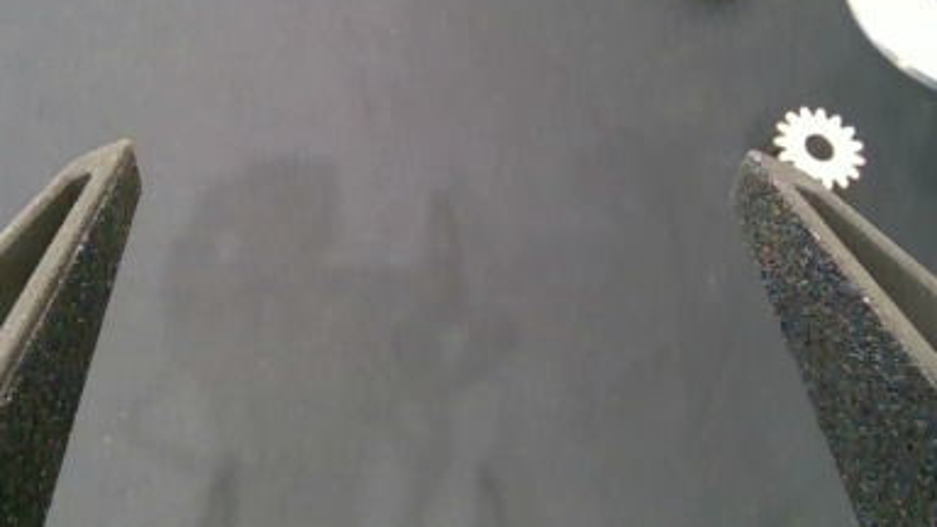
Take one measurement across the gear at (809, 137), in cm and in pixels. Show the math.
Physical size ≈ 3.9 cm
Edges: (783, 121), (857, 168)
Size in pixels = √((857 − 783)² + (168 − 121)²) = 88 px
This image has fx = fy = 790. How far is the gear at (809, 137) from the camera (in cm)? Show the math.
Distance = focal length × physical size ÷ size in pixels = 790 × 3.9 ÷ 88 = 35.0 cm
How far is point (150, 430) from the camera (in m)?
0.32
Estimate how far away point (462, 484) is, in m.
0.32
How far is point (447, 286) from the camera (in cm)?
35.5
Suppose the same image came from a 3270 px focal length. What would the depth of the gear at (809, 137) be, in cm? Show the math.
Distance = focal length × physical size ÷ size in pixels = 3270 × 3.9 ÷ 88 = 144.9 cm
